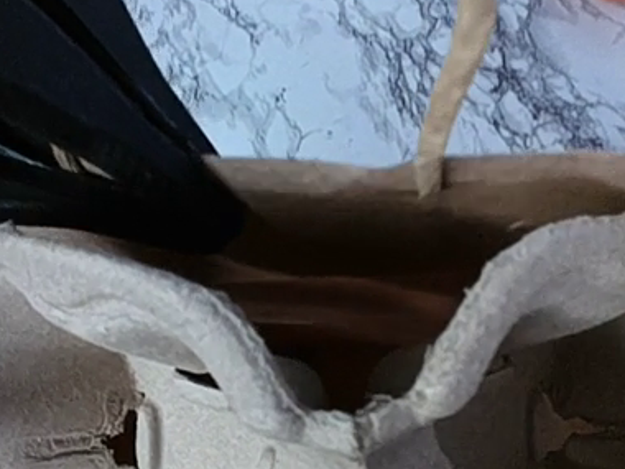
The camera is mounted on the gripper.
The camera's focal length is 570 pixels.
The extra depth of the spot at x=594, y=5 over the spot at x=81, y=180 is 0.336 m.
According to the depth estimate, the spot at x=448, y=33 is 0.469 m from the camera.
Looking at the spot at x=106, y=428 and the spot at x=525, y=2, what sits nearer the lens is the spot at x=106, y=428.
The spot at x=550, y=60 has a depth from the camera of 0.440 m.
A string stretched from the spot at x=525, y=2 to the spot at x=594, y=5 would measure 0.066 m.
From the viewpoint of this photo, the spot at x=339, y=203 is 0.106 m away.
